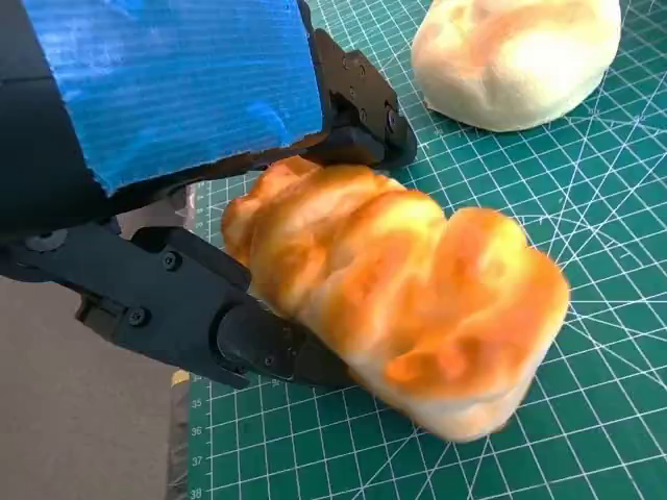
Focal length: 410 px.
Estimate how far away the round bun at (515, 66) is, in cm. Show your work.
Physical size ≈ 7.5 cm
Opposite edges: (412, 66), (609, 66)
Size in pixels = 609 − 412 = 197 px
Depth = focal length × physical size ÷ size in pixels = 410 × 7.5 ÷ 197 = 15.6 cm
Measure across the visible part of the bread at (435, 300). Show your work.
Physical size ≈ 9.8 cm
Opposite edges: (257, 179), (536, 369)
Size in pixels = √((536 − 257)² + (369 − 179)²) = 338 px
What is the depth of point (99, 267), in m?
0.069
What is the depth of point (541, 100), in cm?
15.4
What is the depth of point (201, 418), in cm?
14.4
